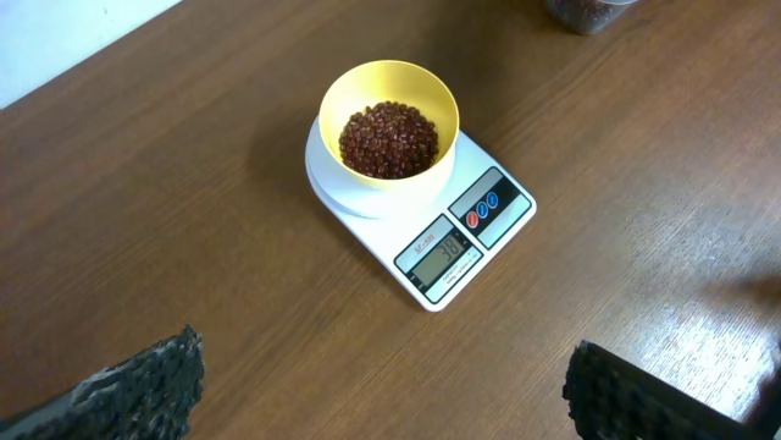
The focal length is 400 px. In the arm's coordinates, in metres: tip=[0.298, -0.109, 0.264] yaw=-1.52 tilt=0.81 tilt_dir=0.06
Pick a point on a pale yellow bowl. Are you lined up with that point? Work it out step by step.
Pale yellow bowl: at (397, 81)
Going straight down, the gripper lands at: (393, 366)
Error right in the picture: about 0.003 m
Error up in the picture: about 0.251 m
Picture right, in the arm's axes = (cos(yaw), sin(yaw)) = (cos(-1.52), sin(-1.52)) = (0.051, -0.999)
Picture up, in the arm's axes = (-sin(yaw), cos(yaw)) = (0.999, 0.051)
Move = error right * picture right + error up * picture up = 0.003 * (0.051, -0.999) + 0.251 * (0.999, 0.051) = (0.251, 0.010) m
New position = tip + move = (0.298, -0.109) + (0.251, 0.010) = (0.549, -0.099) m
Length of the move = sqrt(0.251^2 + 0.010^2) = 0.251 m
Lined up (within 0.02 m)? 0.251 >= 0.02, so no
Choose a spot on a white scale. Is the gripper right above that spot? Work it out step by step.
White scale: at (435, 236)
Going straight down, the gripper lands at: (393, 366)
Error right in the picture: about 0.038 m
Error up in the picture: about 0.114 m
Picture right, in the arm's axes = (cos(yaw), sin(yaw)) = (cos(-1.52), sin(-1.52)) = (0.051, -0.999)
Picture up, in the arm's axes = (-sin(yaw), cos(yaw)) = (0.999, 0.051)
Move = error right * picture right + error up * picture up = 0.038 * (0.051, -0.999) + 0.114 * (0.999, 0.051) = (0.116, -0.032) m
New position = tip + move = (0.298, -0.109) + (0.116, -0.032) = (0.414, -0.141) m
Length of the move = sqrt(0.116^2 + (-0.032)^2) = 0.120 m
Lined up (within 0.02 m)? 0.120 >= 0.02, so no
